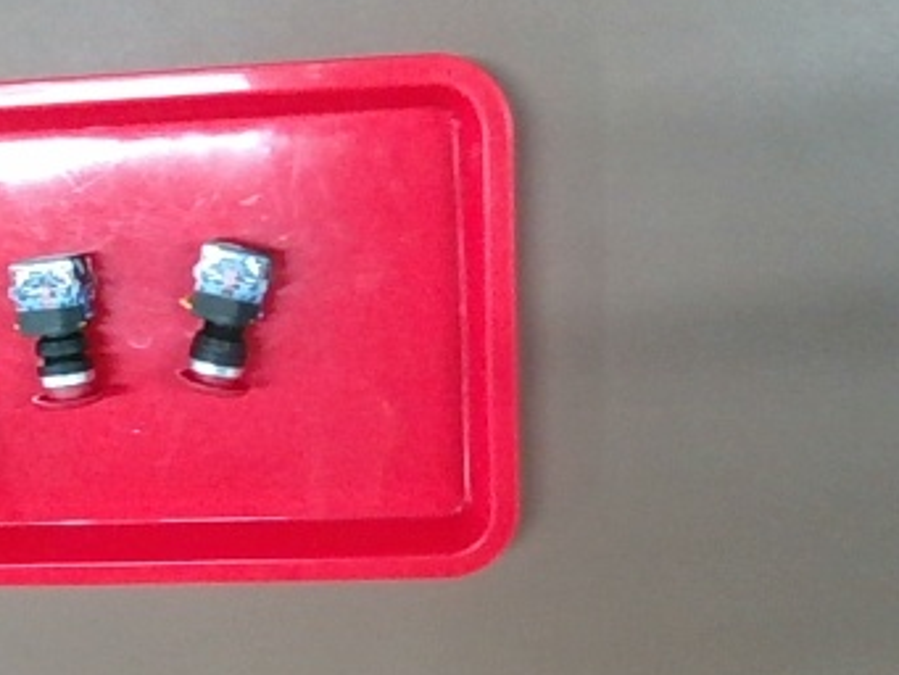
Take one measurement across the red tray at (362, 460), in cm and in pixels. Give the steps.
True size ≈ 26.0 cm
Edge pixels: (172, 75), (191, 578)
Size in pixels = √((191 − 172)² + (578 − 75)²) = 503 px
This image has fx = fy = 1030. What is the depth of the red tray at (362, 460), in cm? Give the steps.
Depth = focal length × true size / size in pixels = 1030 × 26.0 / 503 = 53.2 cm
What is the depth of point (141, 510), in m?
0.574
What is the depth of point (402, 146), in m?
0.514
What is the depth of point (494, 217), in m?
0.493
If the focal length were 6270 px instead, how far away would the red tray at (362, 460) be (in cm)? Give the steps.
Depth = focal length × true size / size in pixels = 6270 × 26.0 / 503 = 324.1 cm
